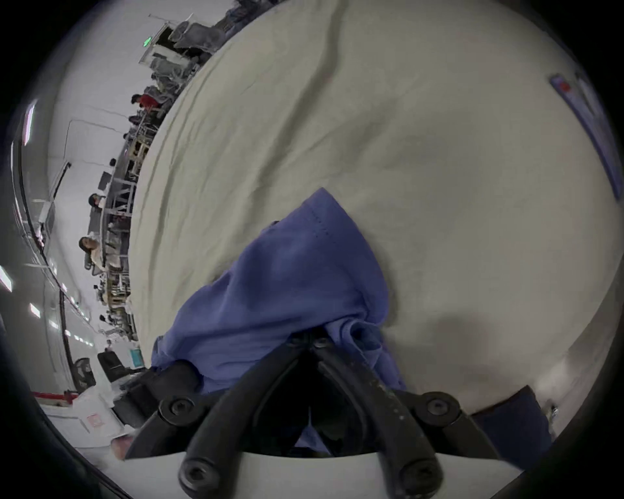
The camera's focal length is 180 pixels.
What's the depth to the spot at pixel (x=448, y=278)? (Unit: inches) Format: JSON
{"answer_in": 3.7}

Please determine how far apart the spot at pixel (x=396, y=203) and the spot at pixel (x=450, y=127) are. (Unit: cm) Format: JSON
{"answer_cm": 7.5}

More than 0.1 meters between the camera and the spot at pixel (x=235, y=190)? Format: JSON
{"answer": true}

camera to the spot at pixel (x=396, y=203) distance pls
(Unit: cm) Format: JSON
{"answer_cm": 11.0}

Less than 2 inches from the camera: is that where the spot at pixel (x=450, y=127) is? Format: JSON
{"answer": false}

